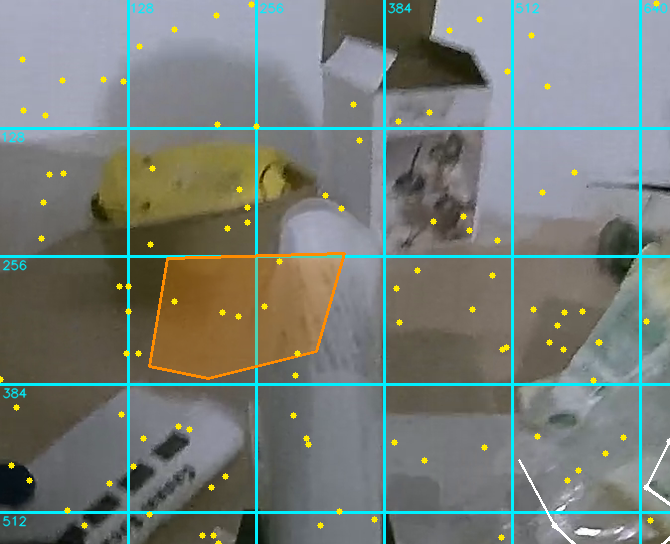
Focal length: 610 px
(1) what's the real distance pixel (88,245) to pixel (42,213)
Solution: 0.060 m
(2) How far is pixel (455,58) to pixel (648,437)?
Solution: 0.308 m
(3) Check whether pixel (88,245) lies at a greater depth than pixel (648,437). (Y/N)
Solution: Y
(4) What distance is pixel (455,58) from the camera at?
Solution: 0.409 m
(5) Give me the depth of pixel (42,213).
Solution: 0.462 m
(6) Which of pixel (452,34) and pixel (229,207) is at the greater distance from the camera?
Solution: pixel (452,34)
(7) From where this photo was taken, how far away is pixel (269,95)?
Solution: 0.683 m
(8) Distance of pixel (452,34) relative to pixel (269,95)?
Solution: 0.225 m
